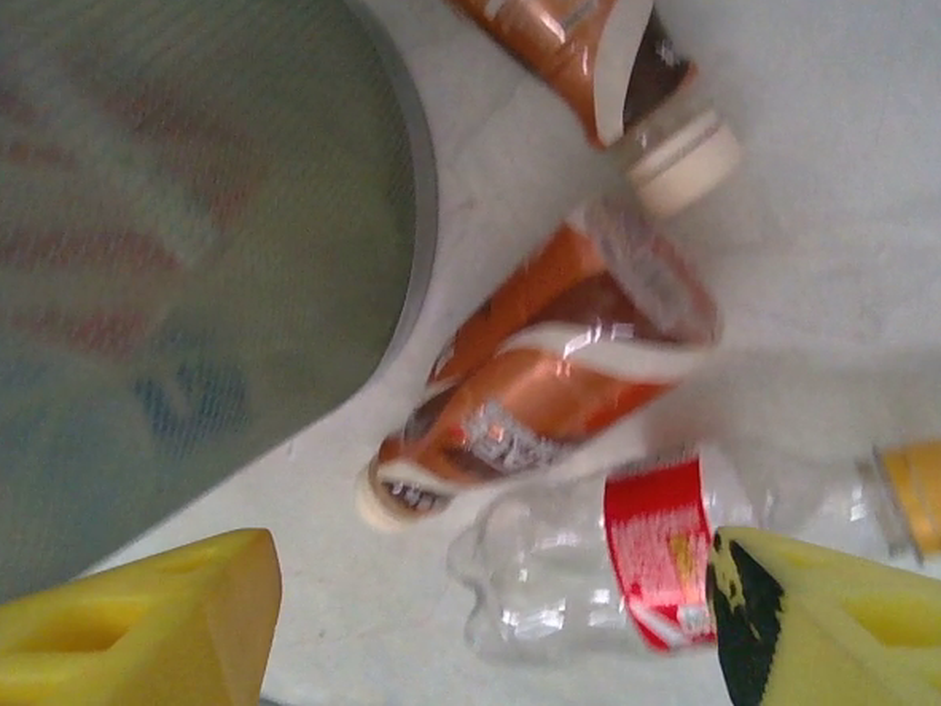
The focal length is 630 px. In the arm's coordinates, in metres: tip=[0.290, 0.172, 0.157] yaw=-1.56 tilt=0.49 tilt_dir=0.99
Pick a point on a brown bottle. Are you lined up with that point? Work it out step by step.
Brown bottle: at (554, 354)
Going straight down, the gripper lands at: (620, 396)
Offset right in the image ≈ -0.017 m
Offset up in the image ≈ 0.011 m
Image right, in the arm's axes = (cos(yaw), sin(yaw)) = (cos(-1.56), sin(-1.56)) = (0.011, -1.000)
Image up, in the arm's axes = (-sin(yaw), cos(yaw)) = (1.000, 0.011)
Move = offset right · image right + offset up · image up = -0.017 · (0.011, -1.000) + 0.011 · (1.000, 0.011) = (0.011, 0.017) m
New position = tip + move = (0.290, 0.172) + (0.011, 0.017) = (0.301, 0.189) m
Length of the move = √(0.011² + 0.017²) = 0.02025 m
Lined up (within 0.02 m)? 0.02025 ≥ 0.02, so no
